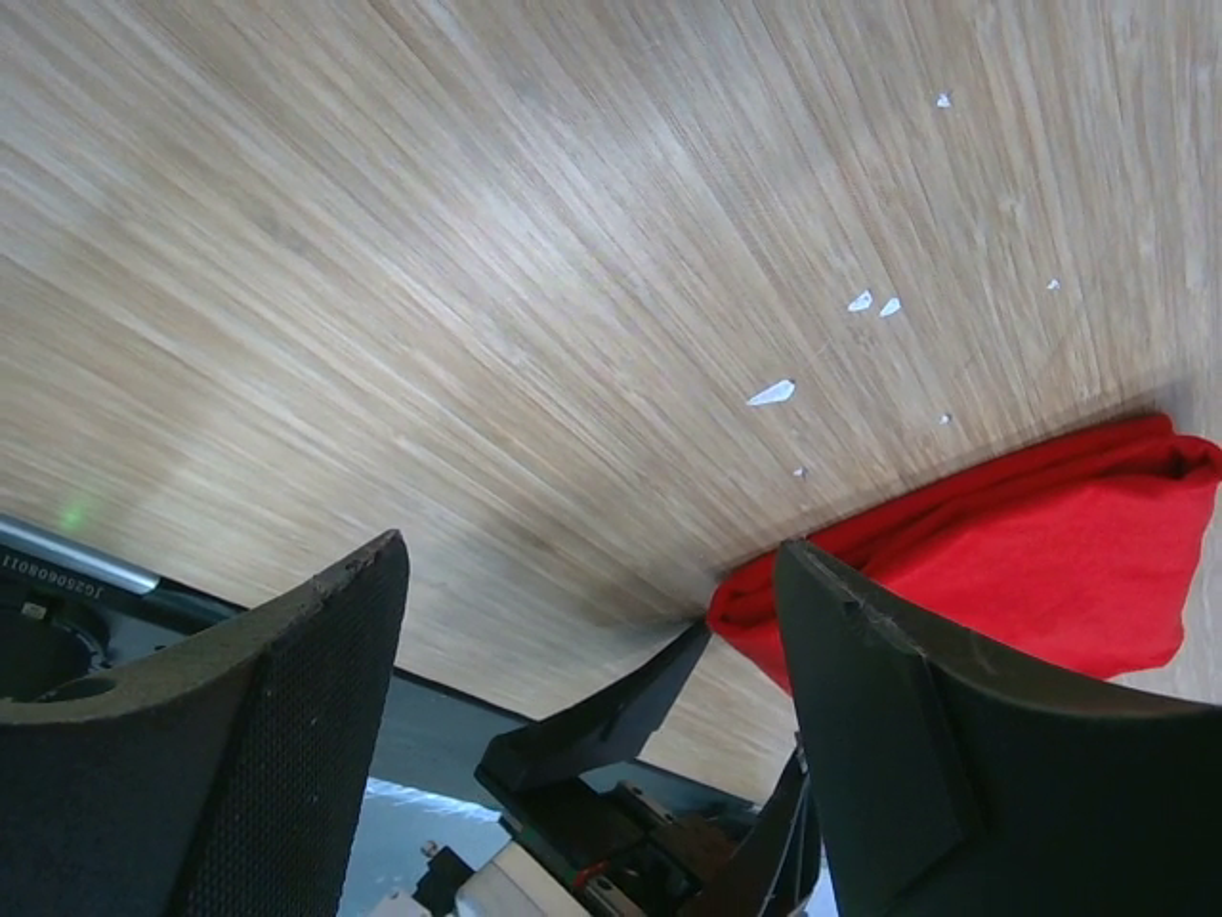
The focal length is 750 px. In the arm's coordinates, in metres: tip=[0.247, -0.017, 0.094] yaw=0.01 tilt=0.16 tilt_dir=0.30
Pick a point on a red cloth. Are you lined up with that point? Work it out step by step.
Red cloth: pixel (1058, 549)
Going straight down, the gripper lands at: (549, 297)
Offset right in the image ~ 0.197 m
Offset up in the image ~ -0.122 m
Image right, in the arm's axes = (cos(yaw), sin(yaw)) = (cos(0.01), sin(0.01)) = (1.000, 0.010)
Image up, in the arm's axes = (-sin(yaw), cos(yaw)) = (-0.010, 1.000)
Move = offset right * image right + offset up * image up = 0.197 * (1.000, 0.010) + (-0.122) * (-0.010, 1.000) = (0.198, -0.120) m
Goal = tip + move = (0.247, -0.017) + (0.198, -0.120) = (0.445, -0.137) m
Distance to move = sqrt(0.198**2 + (-0.120)**2) = 0.232 m
Lined up (within 0.02 m)? 0.232 >= 0.02, so no
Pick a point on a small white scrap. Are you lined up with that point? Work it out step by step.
Small white scrap: pixel (778, 392)
Going straight down, the gripper lands at: (549, 297)
Offset right in the image ~ 0.074 m
Offset up in the image ~ -0.046 m
Image right, in the arm's axes = (cos(yaw), sin(yaw)) = (cos(0.01), sin(0.01)) = (1.000, 0.010)
Image up, in the arm's axes = (-sin(yaw), cos(yaw)) = (-0.010, 1.000)
Move = offset right * image right + offset up * image up = 0.074 * (1.000, 0.010) + (-0.046) * (-0.010, 1.000) = (0.074, -0.045) m
Goal = tip + move = (0.247, -0.017) + (0.074, -0.045) = (0.321, -0.062) m
Distance to move = sqrt(0.074**2 + (-0.045)**2) = 0.087 m
Lined up (within 0.02 m)? 0.087 >= 0.02, so no
